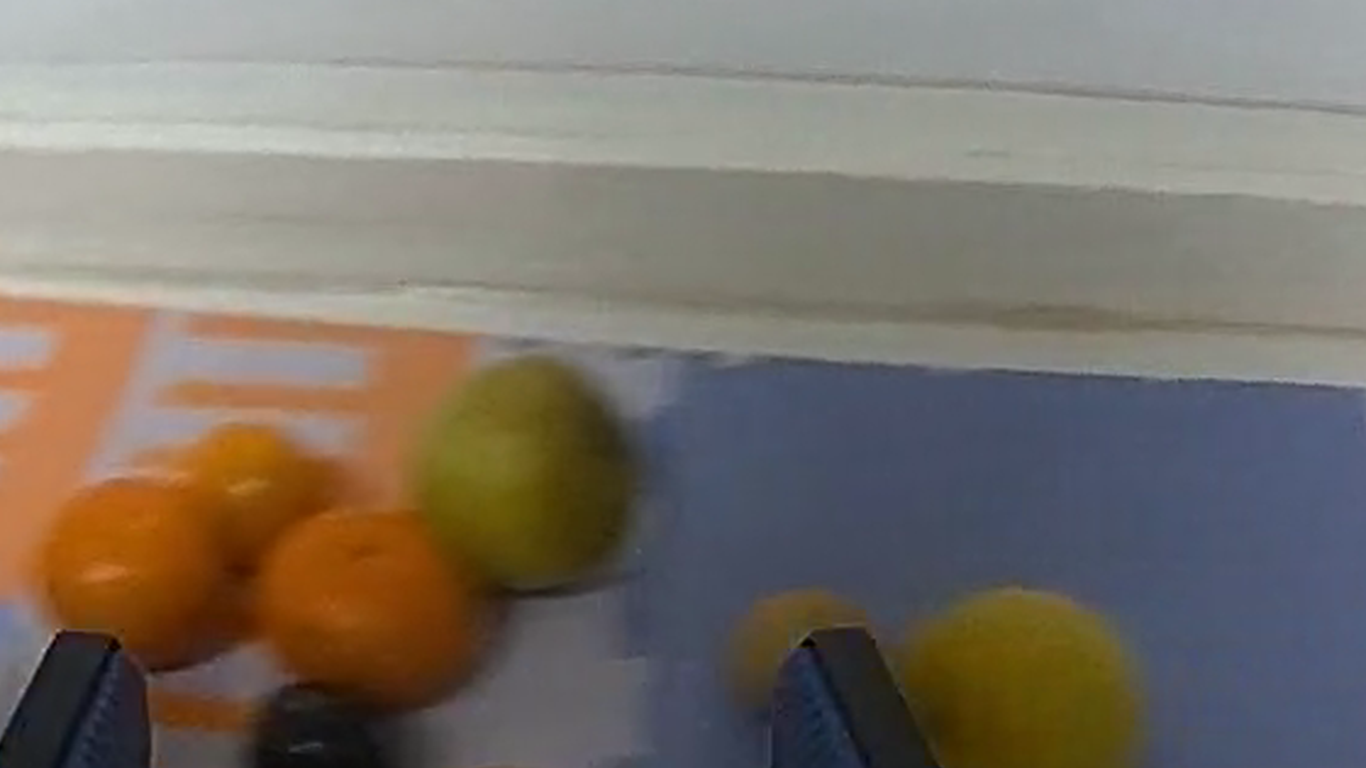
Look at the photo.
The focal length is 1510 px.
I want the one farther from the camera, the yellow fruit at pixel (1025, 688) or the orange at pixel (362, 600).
The orange.
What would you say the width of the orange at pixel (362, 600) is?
3.7cm.
